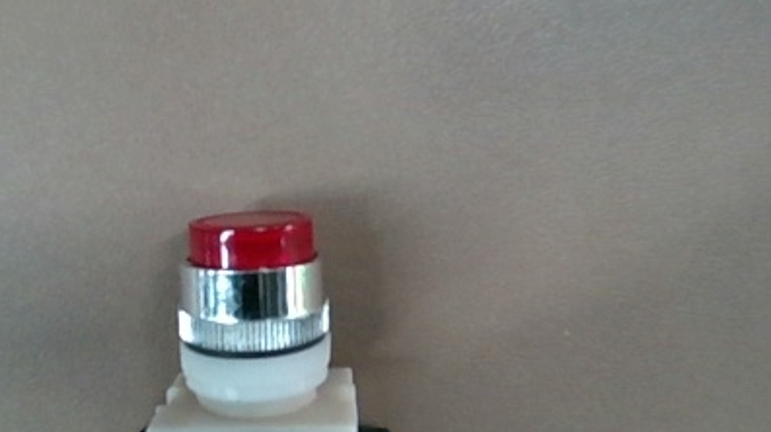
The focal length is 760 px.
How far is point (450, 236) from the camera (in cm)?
15.6
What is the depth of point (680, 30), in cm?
15.0
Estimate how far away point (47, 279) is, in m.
0.159
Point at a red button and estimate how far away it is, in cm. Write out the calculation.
Position in the image: (242, 238)
Opposite edges: (190, 244), (313, 236)
Apparent span = √((313 - 190)² + (244 - 236)²) = 123 px
Real span ≈ 2.3 cm
Distance from the camera = focal length × real span / apparent span = 760 × 2.3 / 123 = 14.2 cm
